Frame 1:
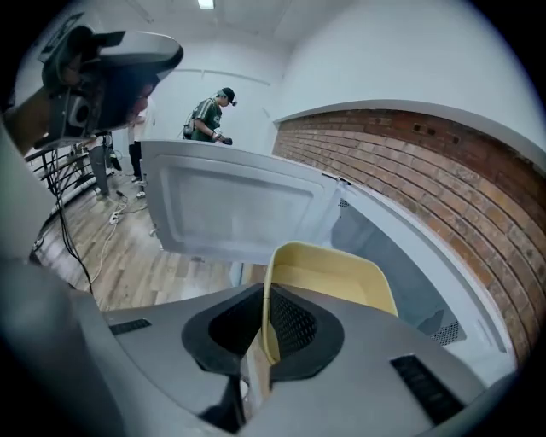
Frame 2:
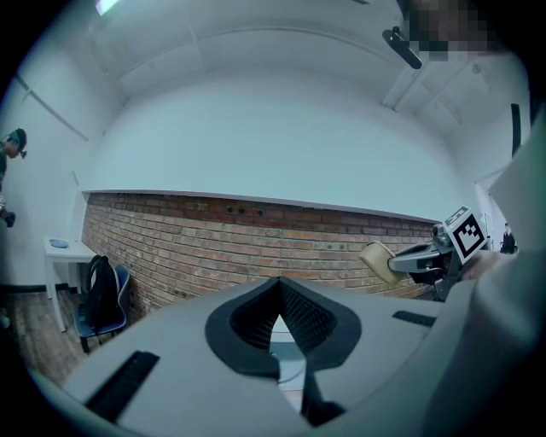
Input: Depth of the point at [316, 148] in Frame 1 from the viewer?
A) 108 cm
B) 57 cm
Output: A) 108 cm
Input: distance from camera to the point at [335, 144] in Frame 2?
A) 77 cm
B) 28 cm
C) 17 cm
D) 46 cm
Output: A) 77 cm
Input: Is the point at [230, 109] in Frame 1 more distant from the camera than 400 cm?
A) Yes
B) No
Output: B) No
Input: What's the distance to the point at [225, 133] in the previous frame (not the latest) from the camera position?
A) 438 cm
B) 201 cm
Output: B) 201 cm
